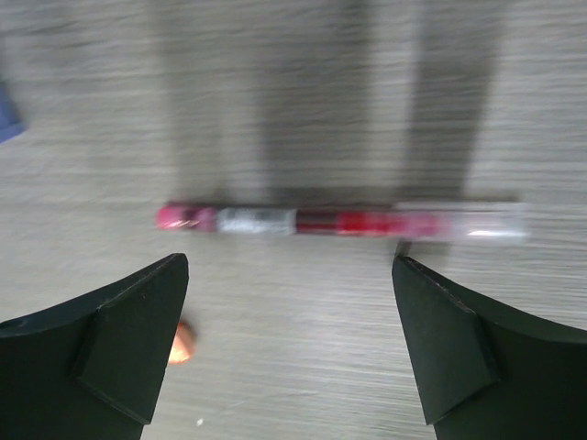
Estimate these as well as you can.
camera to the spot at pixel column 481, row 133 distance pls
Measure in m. 0.117
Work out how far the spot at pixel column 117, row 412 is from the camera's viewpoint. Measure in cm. 9.3
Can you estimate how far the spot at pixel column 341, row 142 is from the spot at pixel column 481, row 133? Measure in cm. 4.6
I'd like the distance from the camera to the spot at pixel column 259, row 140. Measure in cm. 13.2
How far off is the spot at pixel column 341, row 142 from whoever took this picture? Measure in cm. 12.7
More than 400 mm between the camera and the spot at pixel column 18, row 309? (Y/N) N.
